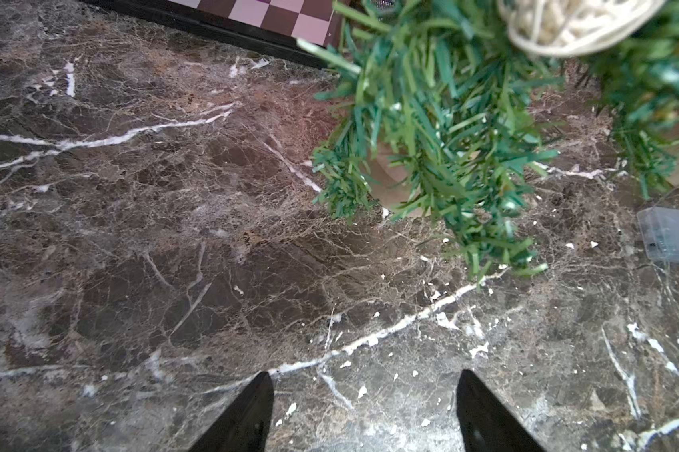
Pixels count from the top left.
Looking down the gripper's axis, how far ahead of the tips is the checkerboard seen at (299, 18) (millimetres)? The checkerboard seen at (299, 18) is 282 mm ahead.
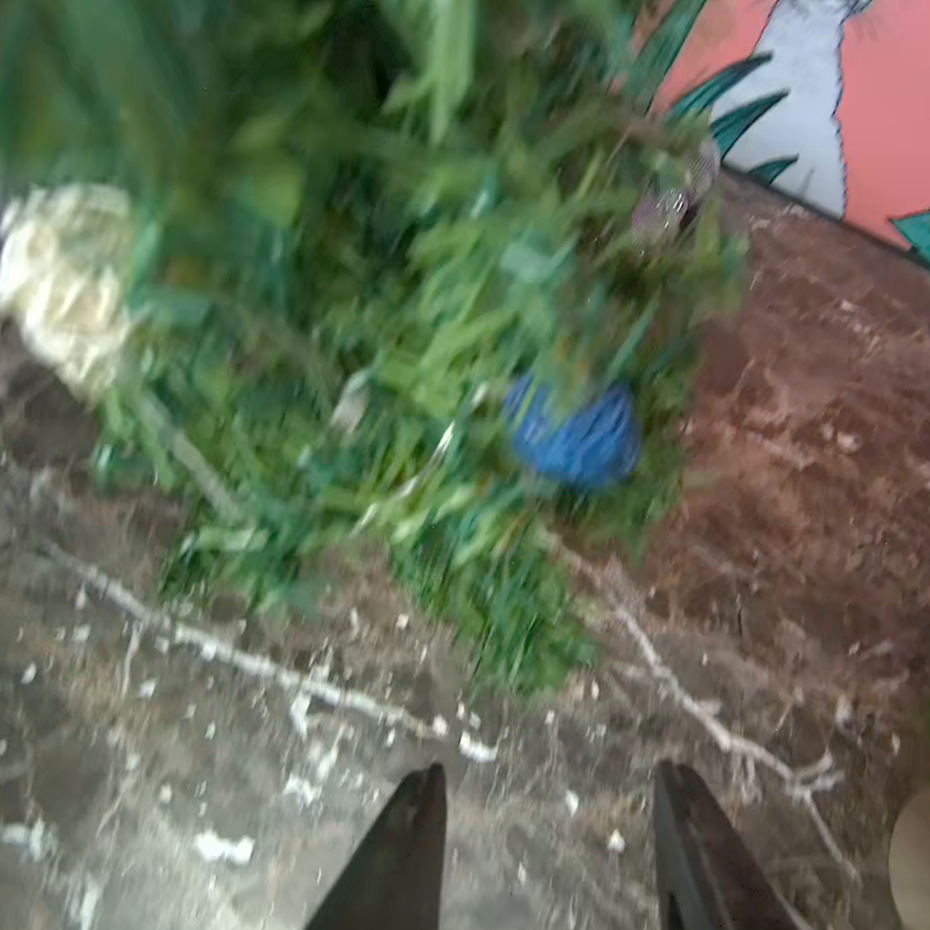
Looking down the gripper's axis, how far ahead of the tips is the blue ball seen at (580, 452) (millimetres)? The blue ball seen at (580, 452) is 54 mm ahead.
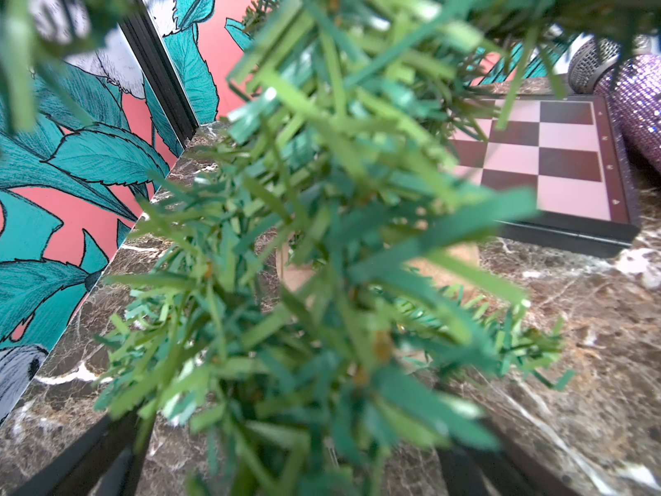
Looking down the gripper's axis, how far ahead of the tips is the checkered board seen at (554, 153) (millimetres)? The checkered board seen at (554, 153) is 139 mm ahead.
